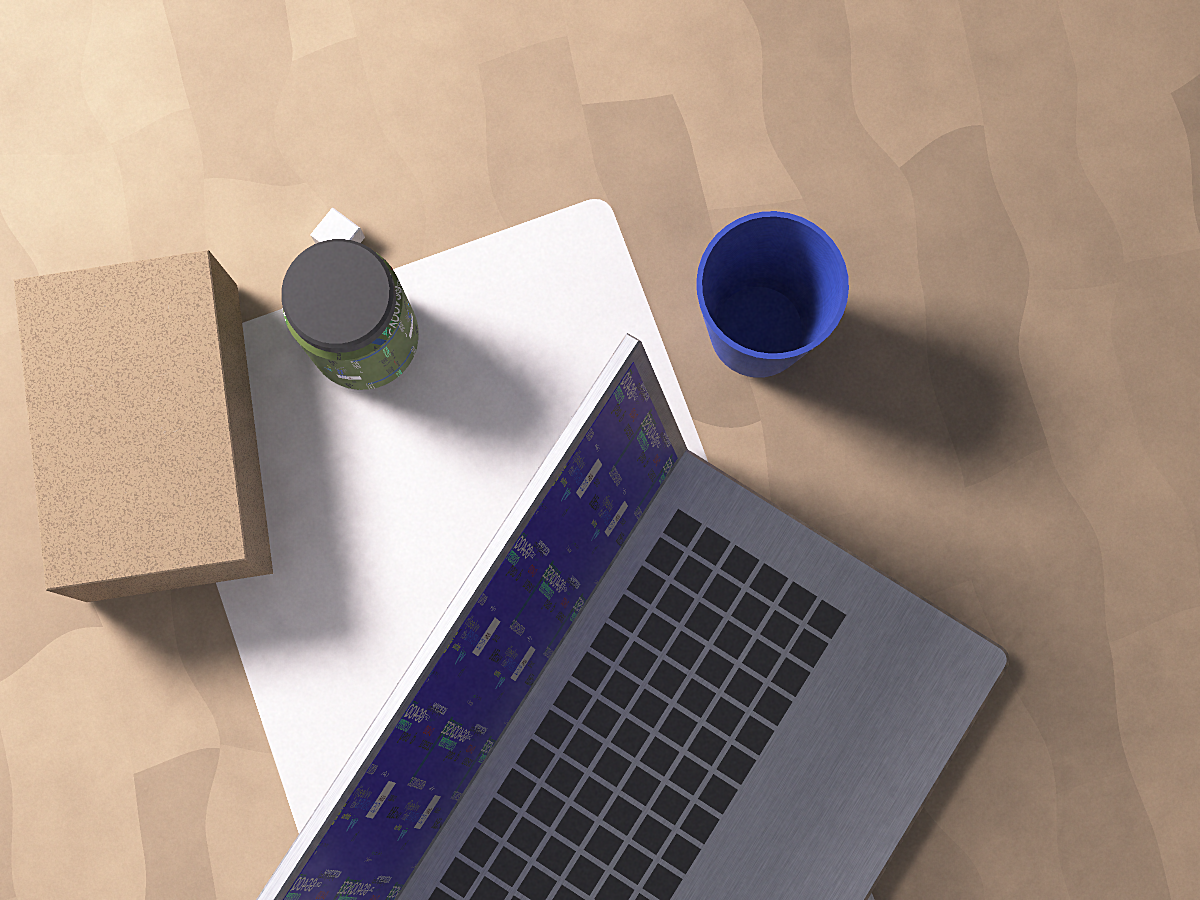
* **the jar at pixel (x=350, y=314) z distance from camera (centimeters):** 97
* **the laptop at pixel (x=650, y=697) distance from the cup at pixel (x=770, y=291) (centimeters):** 24
* **the laptop at pixel (x=650, y=697) distance from viewpoint (centimeters):** 103
* **camera-to-cup at pixel (x=770, y=291) distance (centimeters):** 107
